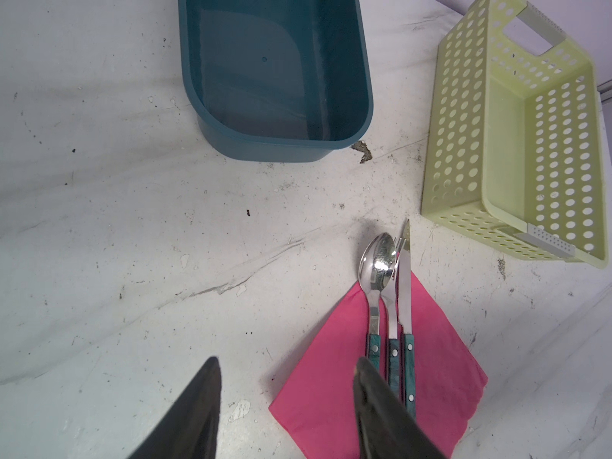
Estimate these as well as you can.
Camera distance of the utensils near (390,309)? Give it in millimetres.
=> 284
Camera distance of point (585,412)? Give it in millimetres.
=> 396
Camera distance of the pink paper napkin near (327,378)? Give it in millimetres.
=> 246
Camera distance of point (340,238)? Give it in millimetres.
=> 283
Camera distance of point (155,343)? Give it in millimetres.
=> 202
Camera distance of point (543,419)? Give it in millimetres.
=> 361
